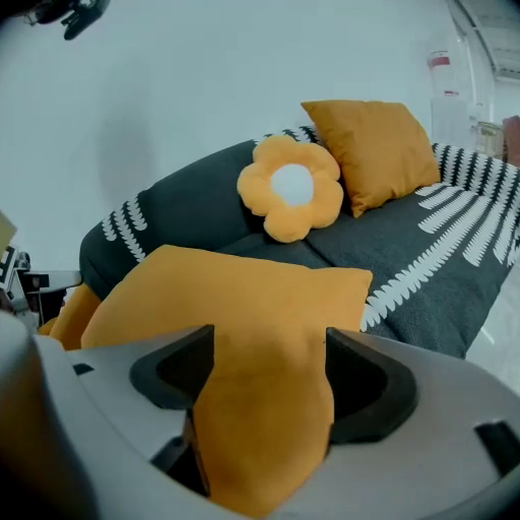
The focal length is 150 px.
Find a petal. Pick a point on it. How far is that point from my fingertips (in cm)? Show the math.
Where the fingertips would meet: at (261, 328), depth ≈ 10.7 cm
Petal: at (285, 222), depth ≈ 38.5 cm
Ahead = object depth − fingertip depth = 38.5 − 10.7 = 27.8 cm
Right of the fingertips ≈ 4.5 cm
Down from the fingertips ≈ -13.7 cm
Total distance = √(ahead² + right² + down²) = √(27.8² + 4.5² + (-13.7)²) = 31.3 cm
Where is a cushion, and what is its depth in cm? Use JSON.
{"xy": [290, 187], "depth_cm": 38.1}
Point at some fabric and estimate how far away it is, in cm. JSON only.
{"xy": [378, 143], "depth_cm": 32.4}
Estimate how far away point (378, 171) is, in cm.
34.4
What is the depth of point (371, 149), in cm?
32.7
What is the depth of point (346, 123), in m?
0.313
